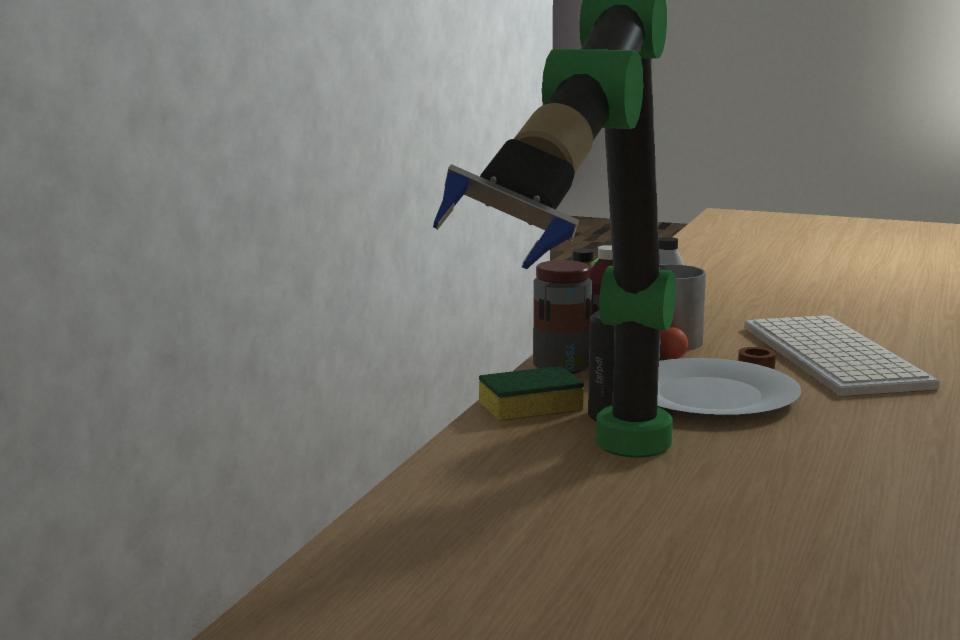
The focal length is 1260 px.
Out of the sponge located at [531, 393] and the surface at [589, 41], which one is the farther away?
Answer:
the sponge located at [531, 393]
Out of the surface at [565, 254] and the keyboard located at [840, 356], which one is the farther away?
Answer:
the surface at [565, 254]
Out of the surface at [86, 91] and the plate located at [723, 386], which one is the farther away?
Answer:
the plate located at [723, 386]
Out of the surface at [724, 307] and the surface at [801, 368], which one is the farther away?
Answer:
the surface at [724, 307]
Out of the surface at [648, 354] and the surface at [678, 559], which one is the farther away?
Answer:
the surface at [648, 354]
